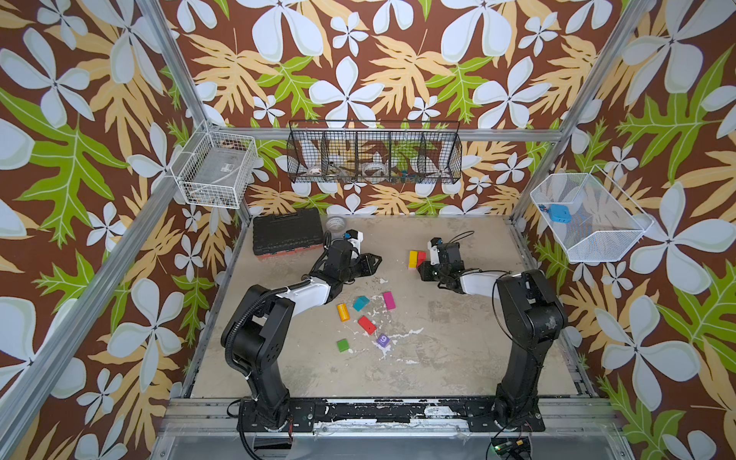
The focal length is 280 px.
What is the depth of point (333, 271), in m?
0.745
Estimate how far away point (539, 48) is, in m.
0.774
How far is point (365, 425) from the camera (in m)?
0.743
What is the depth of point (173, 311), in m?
0.803
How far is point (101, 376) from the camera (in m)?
0.571
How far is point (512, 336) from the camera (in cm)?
56.2
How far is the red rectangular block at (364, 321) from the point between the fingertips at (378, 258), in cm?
21.6
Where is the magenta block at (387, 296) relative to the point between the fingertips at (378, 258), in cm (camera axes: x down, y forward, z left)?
13.6, 6.8, -3.5
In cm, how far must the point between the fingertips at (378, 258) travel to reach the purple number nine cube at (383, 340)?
25.7
